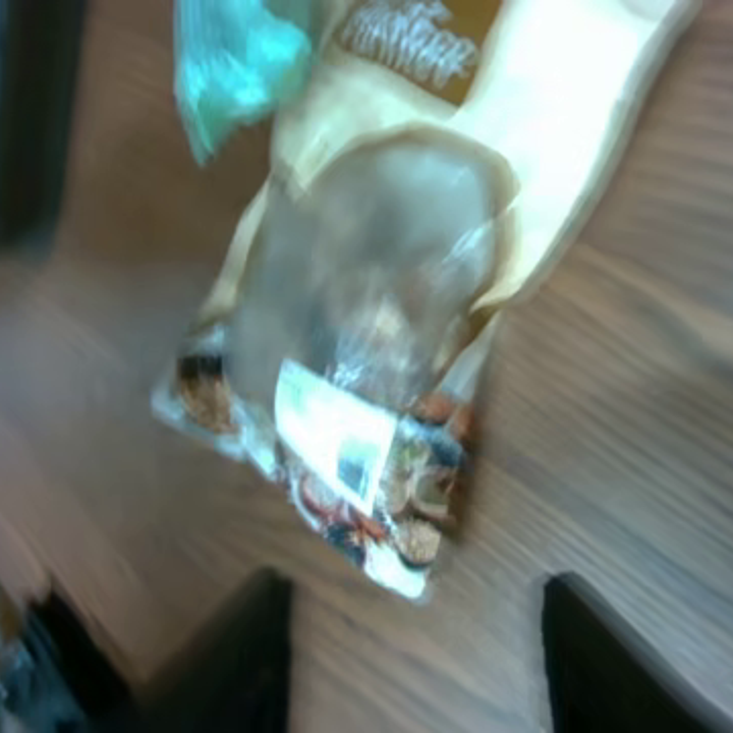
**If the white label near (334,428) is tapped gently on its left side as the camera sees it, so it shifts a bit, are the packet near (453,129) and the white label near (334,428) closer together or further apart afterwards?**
Closer together

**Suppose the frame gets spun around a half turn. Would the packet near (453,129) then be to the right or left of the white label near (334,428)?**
Left

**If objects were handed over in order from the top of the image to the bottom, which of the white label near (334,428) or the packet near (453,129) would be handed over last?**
The white label

